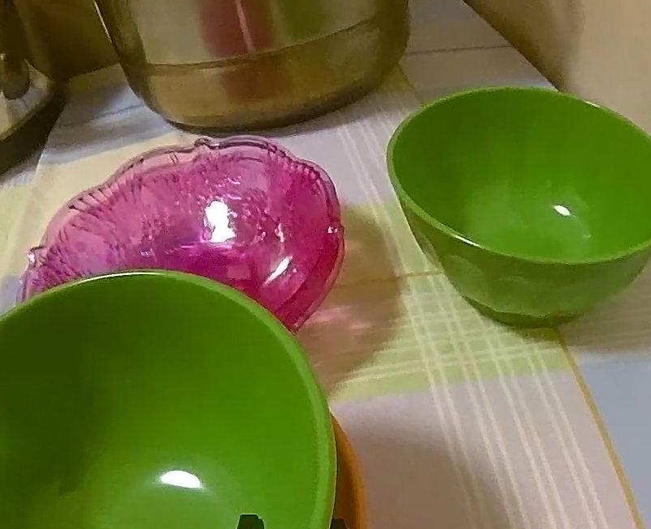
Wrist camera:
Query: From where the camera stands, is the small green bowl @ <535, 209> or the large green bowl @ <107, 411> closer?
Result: large green bowl
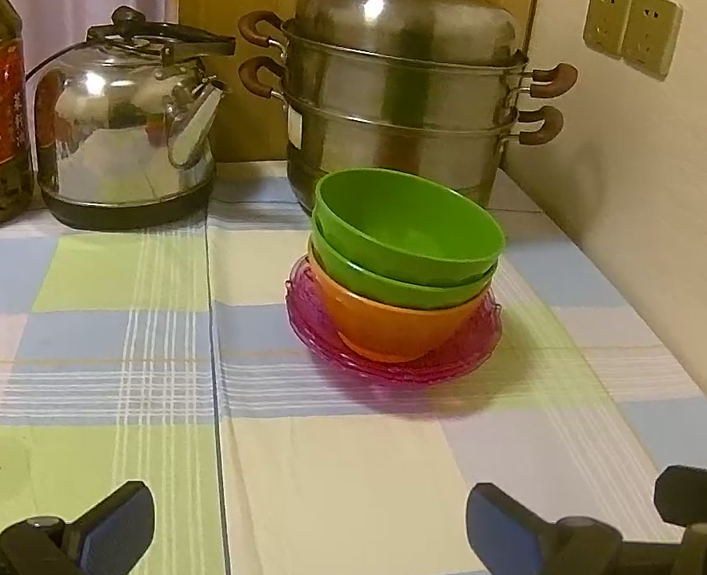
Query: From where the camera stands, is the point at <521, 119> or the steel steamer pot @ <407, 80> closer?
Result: steel steamer pot @ <407, 80>
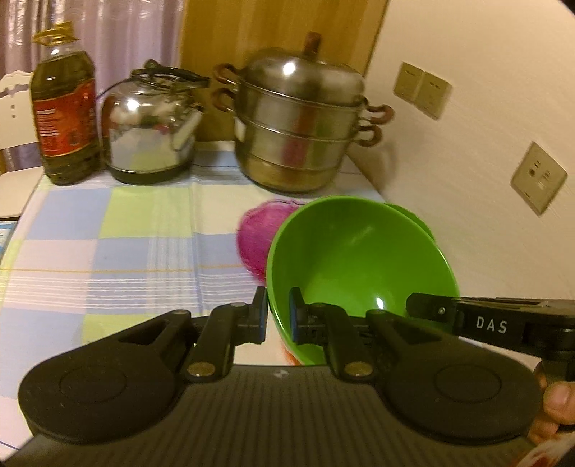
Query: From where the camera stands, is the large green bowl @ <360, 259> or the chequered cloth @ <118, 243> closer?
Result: large green bowl
